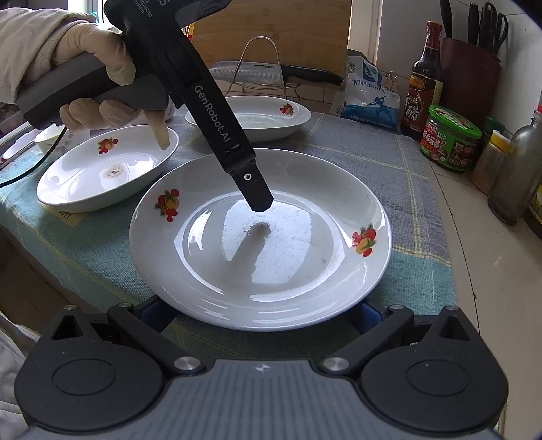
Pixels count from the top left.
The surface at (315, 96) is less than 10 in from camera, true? No.
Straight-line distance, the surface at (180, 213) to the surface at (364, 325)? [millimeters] 152
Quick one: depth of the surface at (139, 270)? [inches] 4.5
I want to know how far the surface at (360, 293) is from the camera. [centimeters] 11.6
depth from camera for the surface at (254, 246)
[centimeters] 16.7
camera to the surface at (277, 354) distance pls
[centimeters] 12.9
